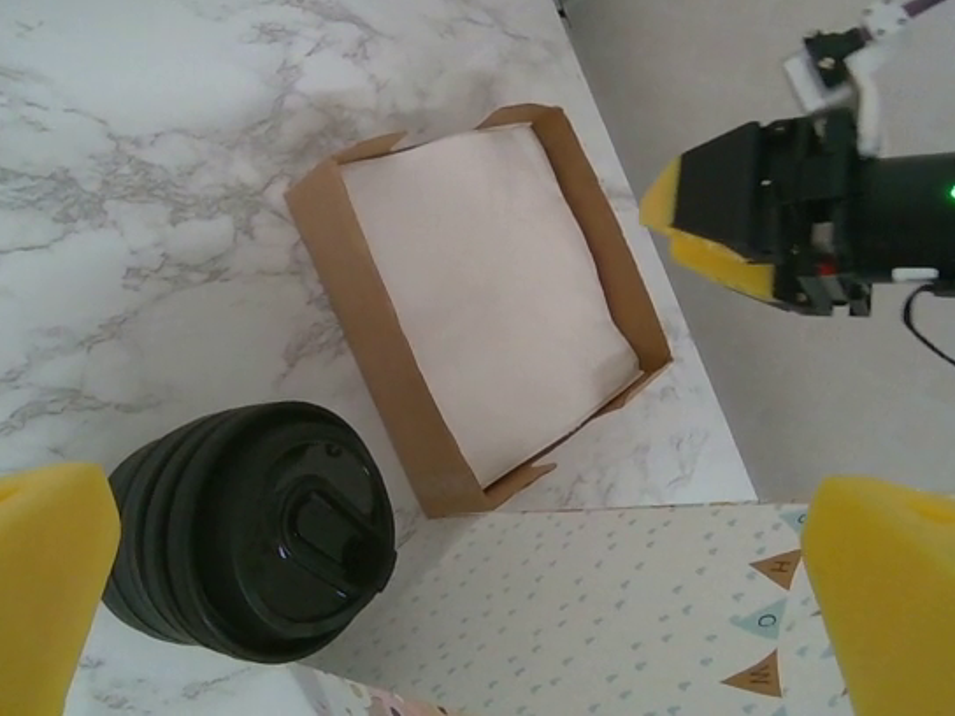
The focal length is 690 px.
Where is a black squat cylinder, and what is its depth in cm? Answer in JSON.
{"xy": [255, 548], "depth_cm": 21.9}
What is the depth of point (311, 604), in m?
0.230
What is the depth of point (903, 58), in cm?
51.6
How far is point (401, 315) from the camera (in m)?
0.381
